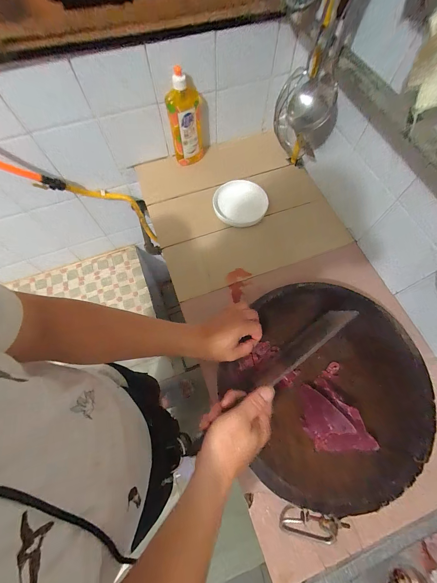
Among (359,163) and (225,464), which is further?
(359,163)

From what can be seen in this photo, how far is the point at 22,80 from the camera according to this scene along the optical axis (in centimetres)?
48.9

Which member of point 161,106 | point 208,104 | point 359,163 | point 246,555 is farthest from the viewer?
point 246,555

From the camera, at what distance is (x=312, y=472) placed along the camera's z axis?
1.235 feet

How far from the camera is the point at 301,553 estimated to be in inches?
14.89

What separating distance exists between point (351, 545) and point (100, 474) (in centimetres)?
41.7

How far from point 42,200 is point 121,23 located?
1.602 ft

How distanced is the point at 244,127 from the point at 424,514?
97.0cm

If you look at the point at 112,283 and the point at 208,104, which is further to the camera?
the point at 112,283

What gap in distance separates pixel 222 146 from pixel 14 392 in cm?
75.4

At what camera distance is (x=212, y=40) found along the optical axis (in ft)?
1.79

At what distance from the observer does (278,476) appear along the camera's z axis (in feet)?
1.22

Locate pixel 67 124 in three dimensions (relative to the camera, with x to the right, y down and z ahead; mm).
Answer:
(-366, -404, 578)

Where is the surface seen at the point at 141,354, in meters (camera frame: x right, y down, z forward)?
(-0.120, 0.098, 0.373)

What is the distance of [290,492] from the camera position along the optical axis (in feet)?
1.19

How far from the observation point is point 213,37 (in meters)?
0.54

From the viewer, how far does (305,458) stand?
0.38 m

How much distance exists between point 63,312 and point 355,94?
0.60m

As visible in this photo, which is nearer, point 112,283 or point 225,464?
point 225,464

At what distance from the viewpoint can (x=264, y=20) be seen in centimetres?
51.6

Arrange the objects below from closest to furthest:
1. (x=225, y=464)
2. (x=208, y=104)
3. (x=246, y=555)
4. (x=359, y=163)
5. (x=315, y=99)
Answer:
(x=225, y=464) < (x=315, y=99) < (x=359, y=163) < (x=208, y=104) < (x=246, y=555)

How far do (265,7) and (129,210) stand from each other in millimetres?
619

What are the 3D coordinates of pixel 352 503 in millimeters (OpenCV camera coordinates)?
(200, 316, 357)
